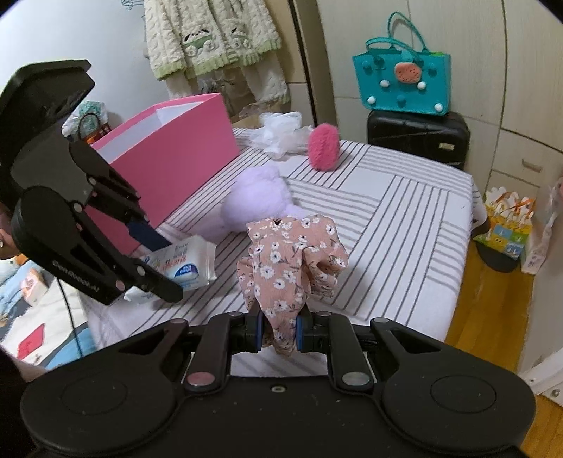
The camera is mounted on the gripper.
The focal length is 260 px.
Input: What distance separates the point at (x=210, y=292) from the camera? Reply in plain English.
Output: Depth: 9.2in.
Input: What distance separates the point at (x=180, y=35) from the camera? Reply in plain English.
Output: Depth: 28.0in.
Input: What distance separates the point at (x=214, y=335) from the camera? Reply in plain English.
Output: Depth: 3.2in.
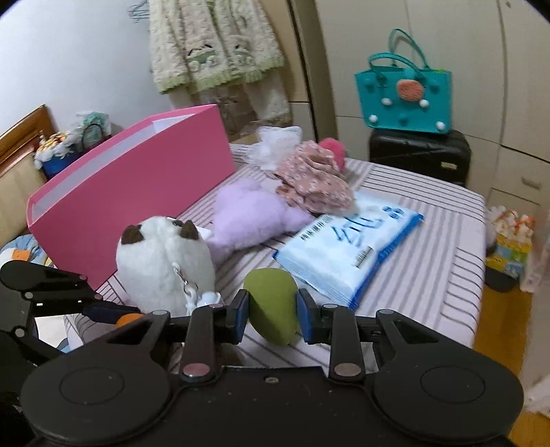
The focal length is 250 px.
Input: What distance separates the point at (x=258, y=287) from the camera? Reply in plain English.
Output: Depth: 5.8in.
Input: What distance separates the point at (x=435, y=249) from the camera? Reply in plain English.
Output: Depth: 7.7in.
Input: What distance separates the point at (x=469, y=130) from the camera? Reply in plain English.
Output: Depth: 25.8in.
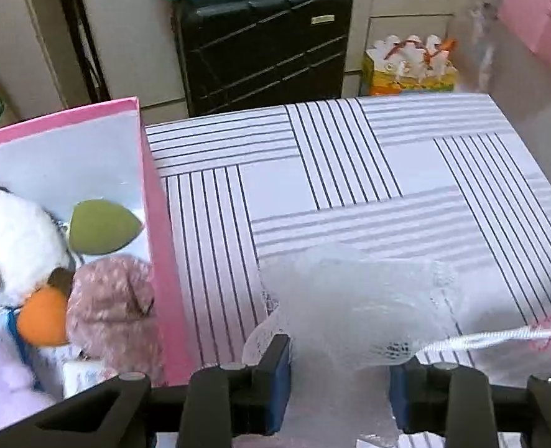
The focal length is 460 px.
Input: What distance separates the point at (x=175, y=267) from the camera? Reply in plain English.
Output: Depth: 12.1in.
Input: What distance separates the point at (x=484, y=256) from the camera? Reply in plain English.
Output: Depth: 13.4in.
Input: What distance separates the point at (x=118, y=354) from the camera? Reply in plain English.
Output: Depth: 8.9in.
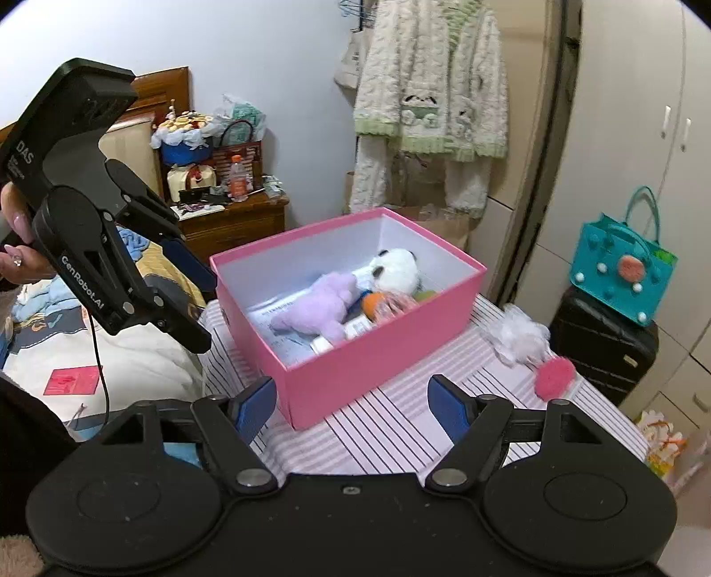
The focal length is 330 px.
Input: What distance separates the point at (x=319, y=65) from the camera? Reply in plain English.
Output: Depth: 47.3in.
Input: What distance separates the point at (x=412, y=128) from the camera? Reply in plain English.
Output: Depth: 35.9in.
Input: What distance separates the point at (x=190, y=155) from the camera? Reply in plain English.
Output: Depth: 40.3in.
